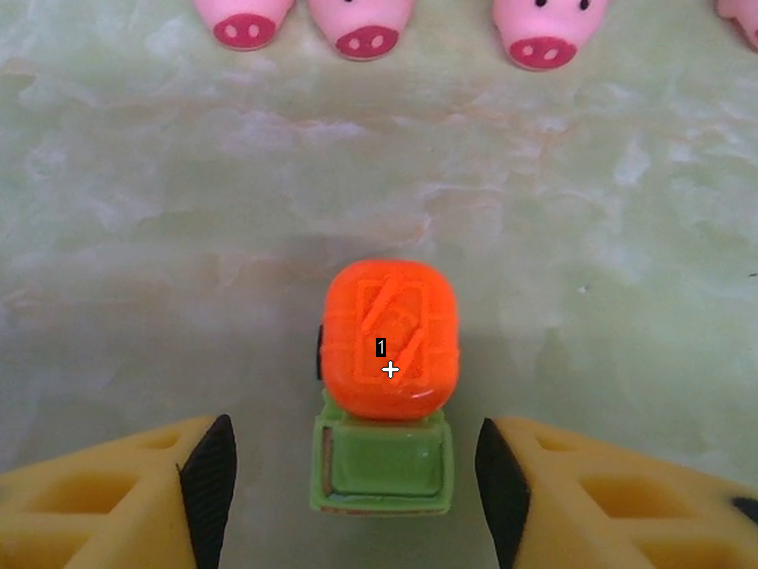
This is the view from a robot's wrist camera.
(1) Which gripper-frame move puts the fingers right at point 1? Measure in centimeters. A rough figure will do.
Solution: Right: 1 centimetre; up: 1 centimetre; forward: 0 centimetres
